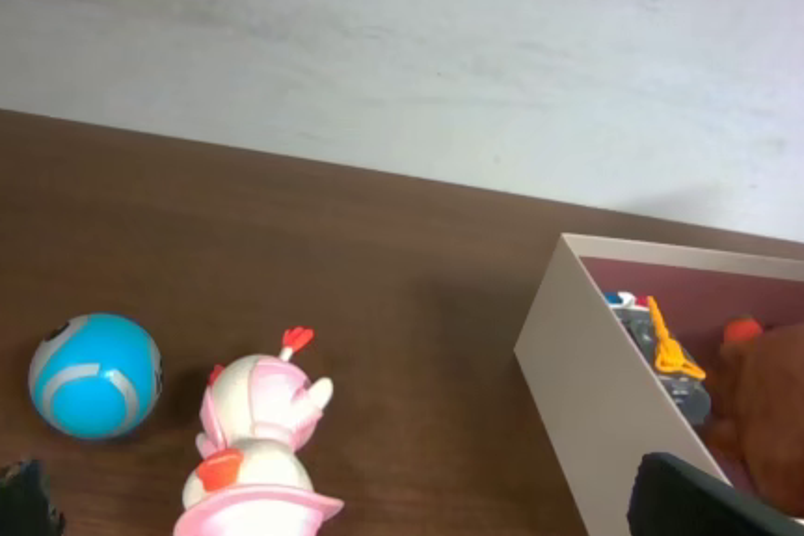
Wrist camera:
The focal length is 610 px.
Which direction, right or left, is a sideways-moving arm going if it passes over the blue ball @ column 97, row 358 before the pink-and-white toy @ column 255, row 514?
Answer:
Right.
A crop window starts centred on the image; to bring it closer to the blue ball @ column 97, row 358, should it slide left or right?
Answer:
Left.
